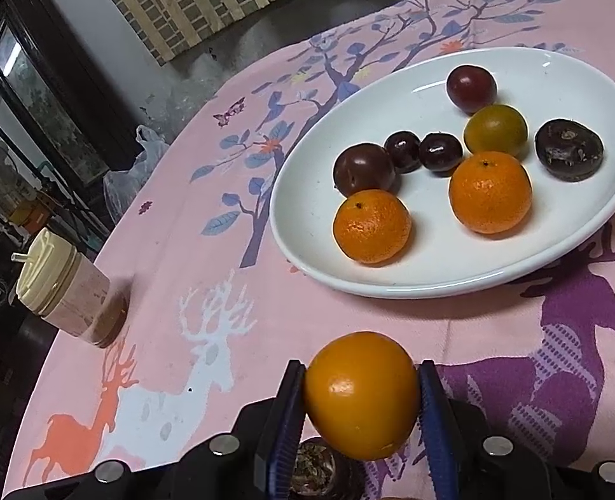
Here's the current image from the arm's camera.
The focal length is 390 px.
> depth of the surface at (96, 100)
138.0 cm
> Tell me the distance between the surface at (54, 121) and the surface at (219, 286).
167.4 cm
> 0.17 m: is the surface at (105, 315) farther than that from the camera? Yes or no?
Yes
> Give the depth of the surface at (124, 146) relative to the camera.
149.8 cm
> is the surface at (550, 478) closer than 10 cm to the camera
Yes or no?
Yes
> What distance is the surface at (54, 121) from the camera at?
143.1 cm
